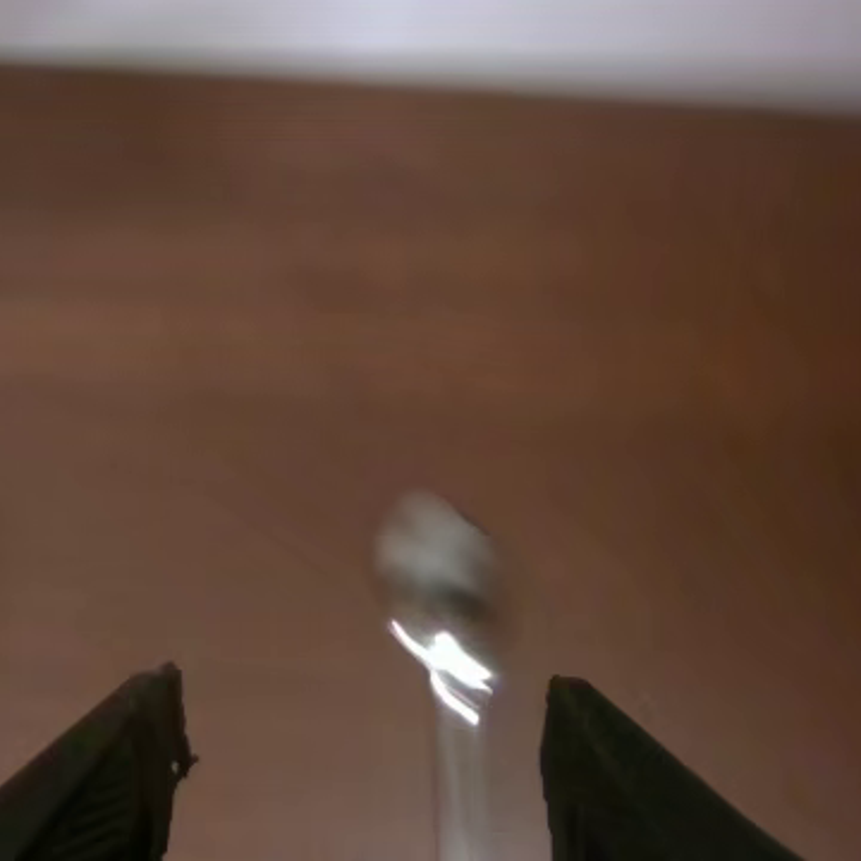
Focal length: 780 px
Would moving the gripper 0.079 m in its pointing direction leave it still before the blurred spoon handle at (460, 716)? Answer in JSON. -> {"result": true}
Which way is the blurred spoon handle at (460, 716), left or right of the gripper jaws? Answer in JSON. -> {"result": "right"}
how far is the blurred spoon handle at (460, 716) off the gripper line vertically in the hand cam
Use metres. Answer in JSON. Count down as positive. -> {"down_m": 0.159}
